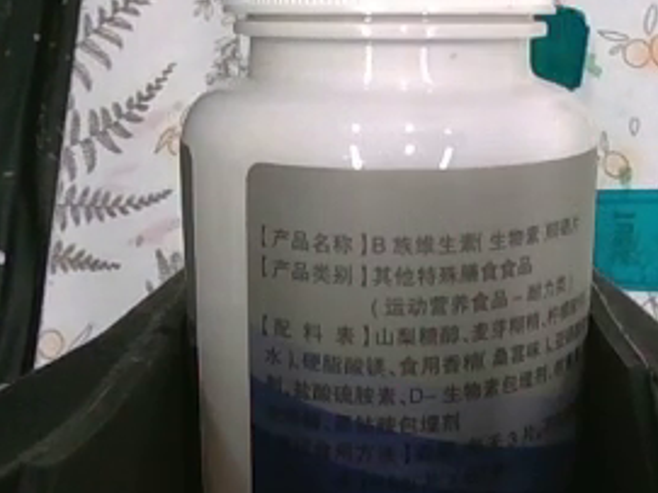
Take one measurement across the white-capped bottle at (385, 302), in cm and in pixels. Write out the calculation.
Physical size: about 4.5 cm
Opposite edges: (190, 302), (588, 302)
Size in the image = 588 - 190 = 398 px
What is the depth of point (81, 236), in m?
0.298
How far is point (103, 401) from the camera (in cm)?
9.1
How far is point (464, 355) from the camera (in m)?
0.097
